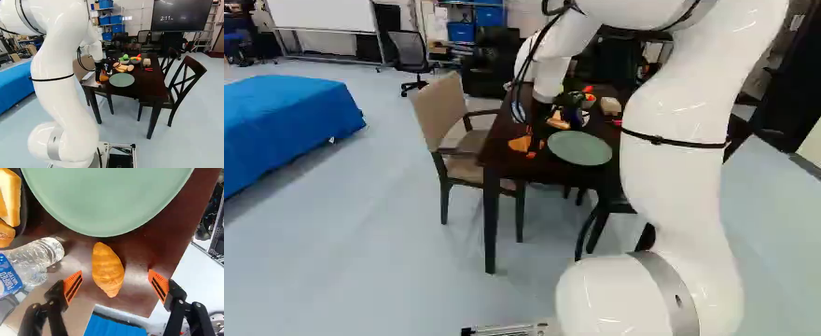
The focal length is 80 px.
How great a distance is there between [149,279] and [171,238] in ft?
0.310

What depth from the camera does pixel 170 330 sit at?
0.251 ft

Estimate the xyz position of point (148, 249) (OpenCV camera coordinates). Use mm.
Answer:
(63, -11, 157)

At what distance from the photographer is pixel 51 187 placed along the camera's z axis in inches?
5.23

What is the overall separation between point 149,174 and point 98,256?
13.7cm

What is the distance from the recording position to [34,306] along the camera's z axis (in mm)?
99

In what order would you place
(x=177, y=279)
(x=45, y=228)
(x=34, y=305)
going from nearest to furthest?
(x=34, y=305) → (x=45, y=228) → (x=177, y=279)

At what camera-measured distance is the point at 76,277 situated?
15.5 centimetres

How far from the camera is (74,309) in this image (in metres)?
0.490

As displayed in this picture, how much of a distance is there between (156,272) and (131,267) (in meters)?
0.054

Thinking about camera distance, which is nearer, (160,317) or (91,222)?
(91,222)

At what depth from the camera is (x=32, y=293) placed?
1.772ft

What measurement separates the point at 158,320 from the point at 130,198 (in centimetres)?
195.8

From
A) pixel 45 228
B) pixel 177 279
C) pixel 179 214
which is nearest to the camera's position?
pixel 179 214

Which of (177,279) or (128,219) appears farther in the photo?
(177,279)

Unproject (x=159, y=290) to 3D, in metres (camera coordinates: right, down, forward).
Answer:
(0.074, 0.058, 0.137)

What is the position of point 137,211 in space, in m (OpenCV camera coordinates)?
(0.033, -0.063, 0.122)

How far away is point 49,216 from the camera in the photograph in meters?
0.177

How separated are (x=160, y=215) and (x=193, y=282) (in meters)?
1.238

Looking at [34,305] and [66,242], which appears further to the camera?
[66,242]

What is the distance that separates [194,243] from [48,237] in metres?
0.942

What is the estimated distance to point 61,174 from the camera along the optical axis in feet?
0.405

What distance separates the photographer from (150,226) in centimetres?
13.8
